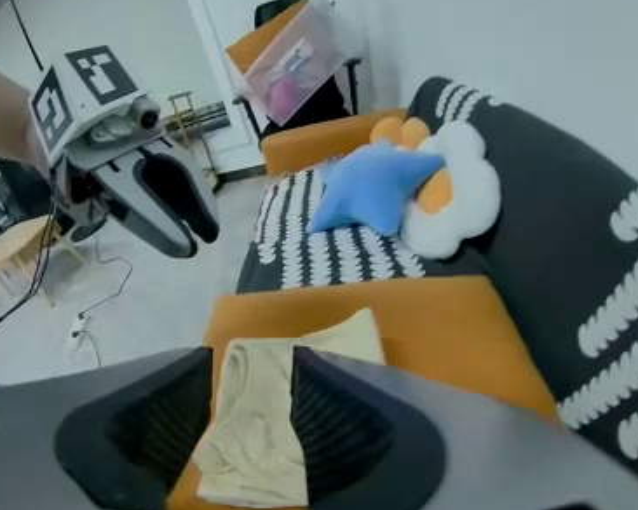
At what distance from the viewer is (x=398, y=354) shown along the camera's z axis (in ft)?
1.110

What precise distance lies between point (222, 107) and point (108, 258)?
1386mm

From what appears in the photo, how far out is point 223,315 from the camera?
0.417 metres

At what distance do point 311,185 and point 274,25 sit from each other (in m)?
0.974

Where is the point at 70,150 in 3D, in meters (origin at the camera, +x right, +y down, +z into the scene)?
(-0.174, -0.072, 0.124)

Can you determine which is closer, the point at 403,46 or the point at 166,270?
the point at 403,46

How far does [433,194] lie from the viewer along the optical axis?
1.918 ft

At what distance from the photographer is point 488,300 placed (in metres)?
0.392

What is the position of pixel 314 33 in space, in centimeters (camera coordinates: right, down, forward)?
(2.7, -96.6, 93.0)

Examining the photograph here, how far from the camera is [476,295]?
1.317 ft

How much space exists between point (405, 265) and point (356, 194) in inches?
7.53

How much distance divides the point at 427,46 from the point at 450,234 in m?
0.771

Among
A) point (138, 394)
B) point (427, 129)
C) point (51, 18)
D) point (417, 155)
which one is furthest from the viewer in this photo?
point (51, 18)

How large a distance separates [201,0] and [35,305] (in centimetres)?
234.0

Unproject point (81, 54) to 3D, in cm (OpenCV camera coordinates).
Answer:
(-16.9, -14.7, 10.7)

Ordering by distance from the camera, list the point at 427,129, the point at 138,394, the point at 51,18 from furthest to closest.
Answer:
the point at 51,18 → the point at 427,129 → the point at 138,394

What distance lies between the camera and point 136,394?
61 millimetres

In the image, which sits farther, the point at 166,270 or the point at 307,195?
the point at 166,270

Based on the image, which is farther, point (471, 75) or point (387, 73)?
point (387, 73)

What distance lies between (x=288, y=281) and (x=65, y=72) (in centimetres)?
52.7

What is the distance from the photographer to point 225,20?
1185 mm

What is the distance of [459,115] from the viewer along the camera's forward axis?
0.591 meters

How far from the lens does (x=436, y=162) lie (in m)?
0.579
